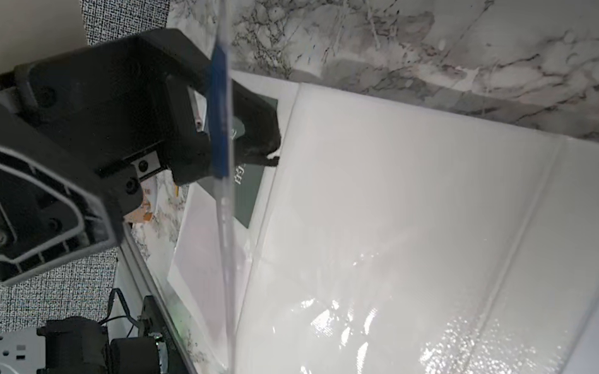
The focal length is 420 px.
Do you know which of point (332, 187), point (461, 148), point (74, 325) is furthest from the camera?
point (74, 325)

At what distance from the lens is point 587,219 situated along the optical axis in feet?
0.573

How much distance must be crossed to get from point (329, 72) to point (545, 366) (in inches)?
8.24

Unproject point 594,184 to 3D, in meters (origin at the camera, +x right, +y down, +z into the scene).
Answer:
(0.107, 0.000, 0.175)

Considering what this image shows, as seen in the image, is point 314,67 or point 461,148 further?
point 314,67

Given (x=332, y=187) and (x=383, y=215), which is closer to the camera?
(x=383, y=215)

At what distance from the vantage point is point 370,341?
0.241 m

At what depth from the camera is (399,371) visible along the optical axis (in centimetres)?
22.4

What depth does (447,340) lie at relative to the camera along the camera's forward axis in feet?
0.679

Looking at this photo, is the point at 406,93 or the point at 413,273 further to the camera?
the point at 406,93

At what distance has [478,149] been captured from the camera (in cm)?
21.1

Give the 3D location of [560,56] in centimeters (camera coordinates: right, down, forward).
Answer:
(10.3, -4.8, 19.4)

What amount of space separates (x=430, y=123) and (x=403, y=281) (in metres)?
0.078

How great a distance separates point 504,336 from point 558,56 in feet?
0.358

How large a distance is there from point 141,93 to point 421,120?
14.5 centimetres

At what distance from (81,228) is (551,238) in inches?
6.94

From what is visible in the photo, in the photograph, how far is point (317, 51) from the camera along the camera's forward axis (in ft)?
1.074

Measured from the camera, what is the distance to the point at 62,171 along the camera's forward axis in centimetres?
11.6

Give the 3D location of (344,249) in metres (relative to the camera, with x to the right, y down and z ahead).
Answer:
(0.026, 0.037, 0.266)

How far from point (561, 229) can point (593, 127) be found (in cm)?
3.7

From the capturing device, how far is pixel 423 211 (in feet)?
0.747

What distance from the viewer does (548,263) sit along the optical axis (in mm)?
181

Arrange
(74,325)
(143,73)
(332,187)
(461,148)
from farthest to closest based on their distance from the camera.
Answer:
(74,325) > (332,187) > (461,148) > (143,73)
